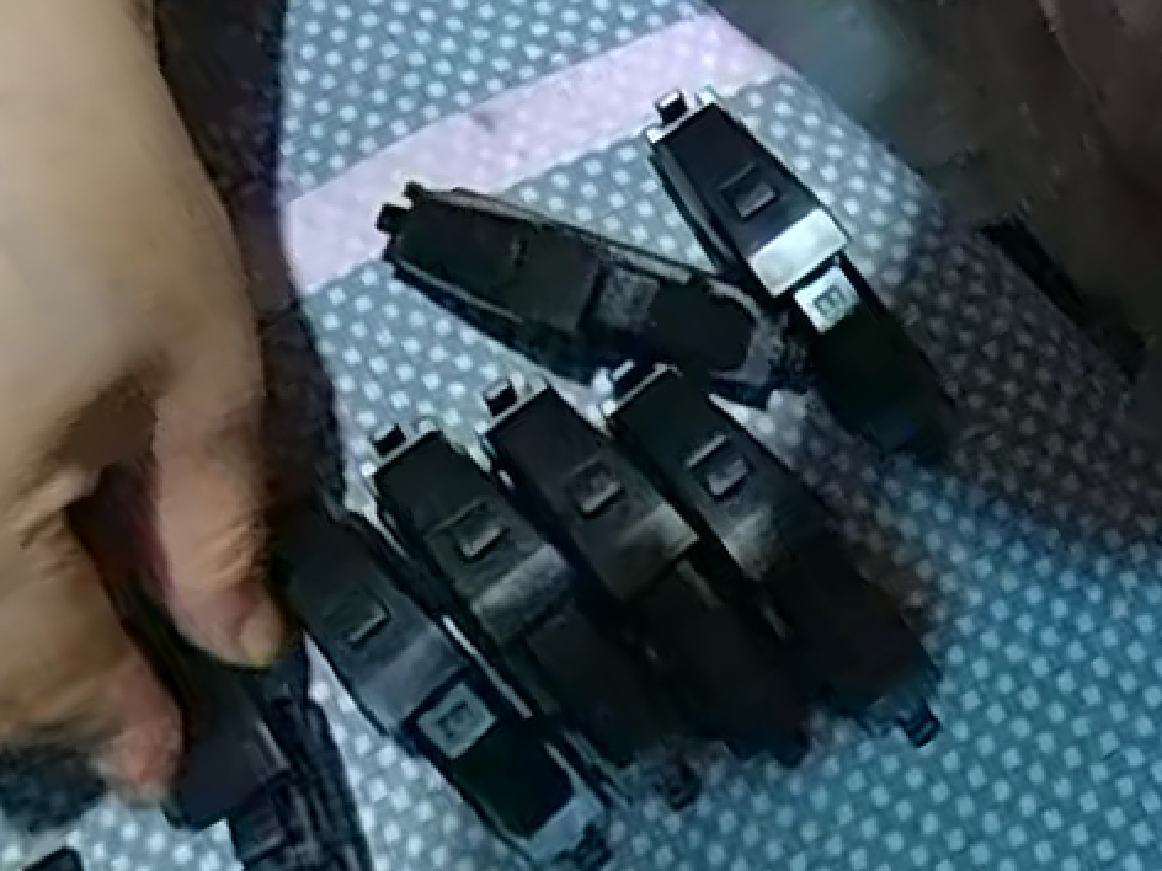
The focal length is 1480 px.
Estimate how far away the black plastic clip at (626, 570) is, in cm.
25.4
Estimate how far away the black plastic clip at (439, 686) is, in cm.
24.9
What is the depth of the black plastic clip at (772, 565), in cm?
25.8
